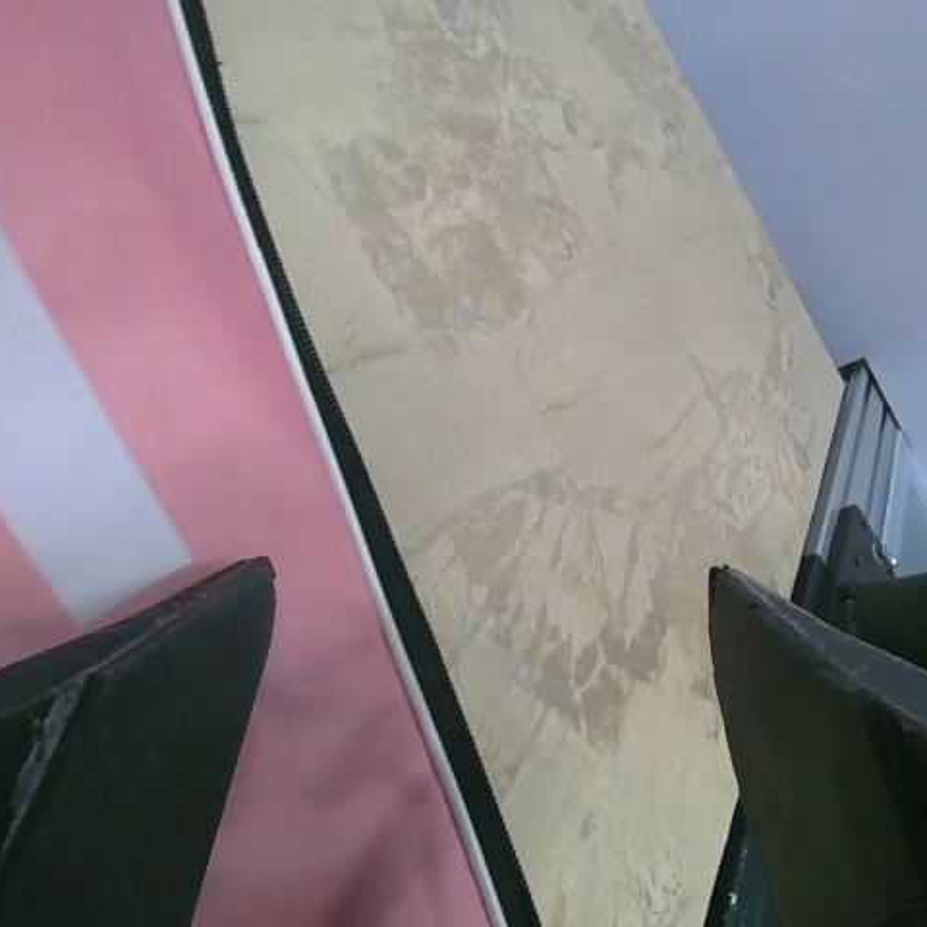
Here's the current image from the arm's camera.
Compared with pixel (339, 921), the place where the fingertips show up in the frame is higher.
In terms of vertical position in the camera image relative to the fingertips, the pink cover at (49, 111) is further up.
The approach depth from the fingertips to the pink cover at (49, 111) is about 7.5 centimeters.
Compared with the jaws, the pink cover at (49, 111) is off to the left.
